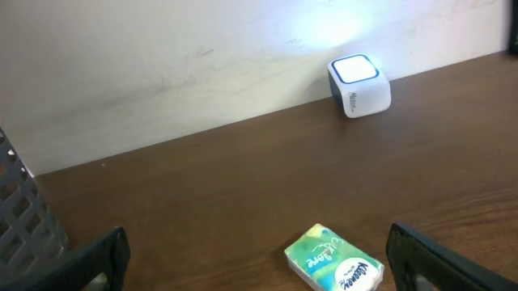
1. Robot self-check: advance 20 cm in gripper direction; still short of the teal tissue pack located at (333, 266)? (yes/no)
No
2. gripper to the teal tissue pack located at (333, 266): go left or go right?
right
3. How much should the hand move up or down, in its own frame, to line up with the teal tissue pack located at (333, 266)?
12.6 cm down
